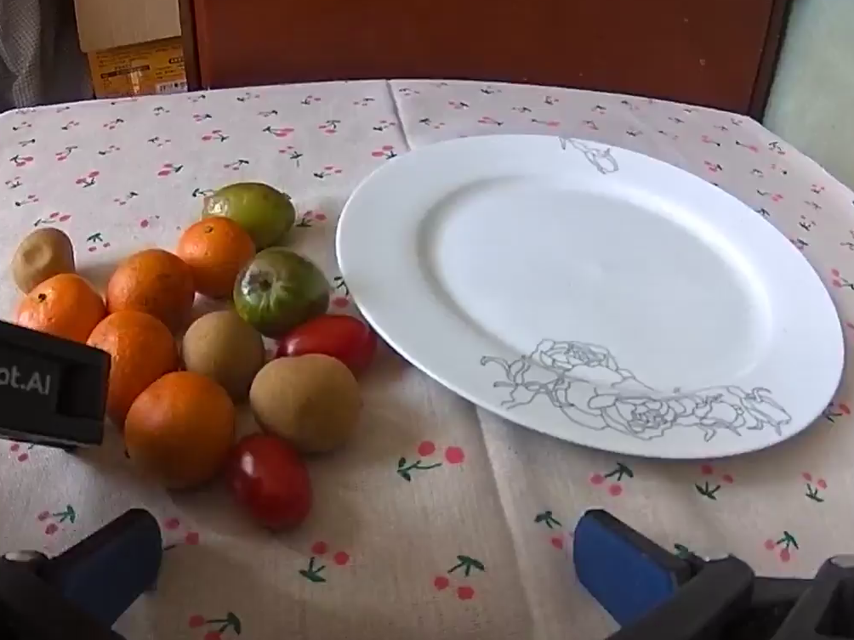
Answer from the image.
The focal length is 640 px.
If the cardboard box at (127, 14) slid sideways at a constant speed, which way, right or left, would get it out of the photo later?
right
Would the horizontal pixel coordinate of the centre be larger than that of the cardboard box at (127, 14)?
yes
